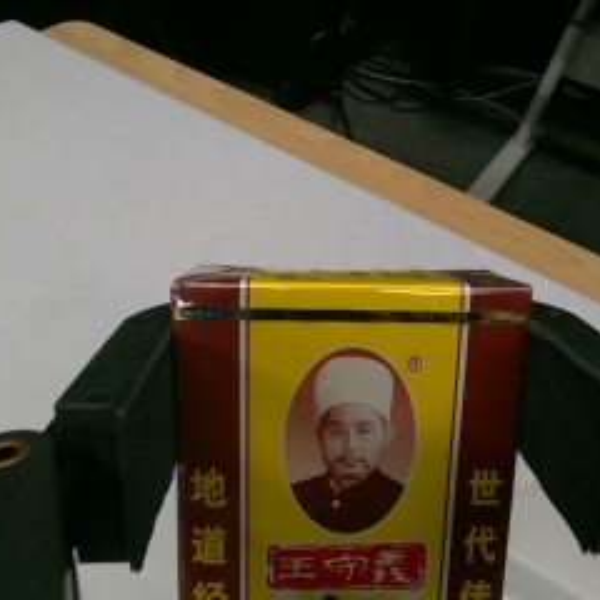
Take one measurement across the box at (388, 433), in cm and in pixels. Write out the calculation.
Real size ≈ 5.6 cm
Opposite edges: (178, 433), (516, 433)
Size in pixels = 516 - 178 = 338 px
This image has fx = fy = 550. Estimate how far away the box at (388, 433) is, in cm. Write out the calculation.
Depth = focal length × real size / size in pixels = 550 × 5.6 / 338 = 9.1 cm
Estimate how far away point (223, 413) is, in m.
0.09
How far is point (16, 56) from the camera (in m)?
0.46
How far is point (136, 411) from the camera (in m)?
0.07
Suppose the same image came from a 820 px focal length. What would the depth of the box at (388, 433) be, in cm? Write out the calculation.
Depth = focal length × real size / size in pixels = 820 × 5.6 / 338 = 13.6 cm
